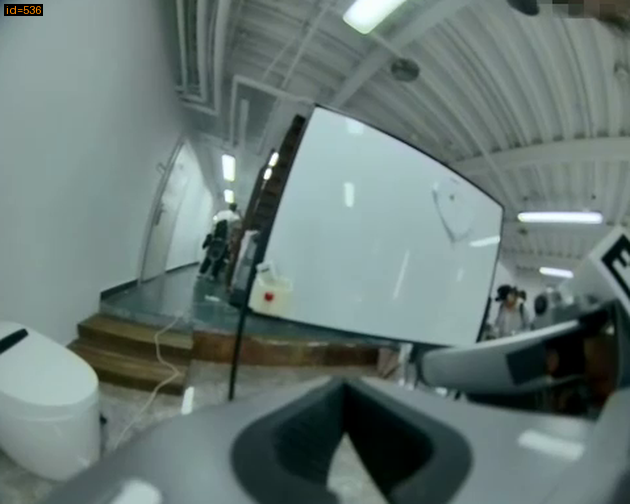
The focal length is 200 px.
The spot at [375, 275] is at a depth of 73.1 cm.
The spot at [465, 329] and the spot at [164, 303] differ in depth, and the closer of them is the spot at [465, 329].
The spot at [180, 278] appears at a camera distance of 316.5 cm.
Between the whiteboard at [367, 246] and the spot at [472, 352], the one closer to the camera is the spot at [472, 352].
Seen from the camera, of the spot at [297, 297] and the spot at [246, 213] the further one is the spot at [246, 213].
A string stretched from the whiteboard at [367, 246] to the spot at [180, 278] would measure 354.3 cm.
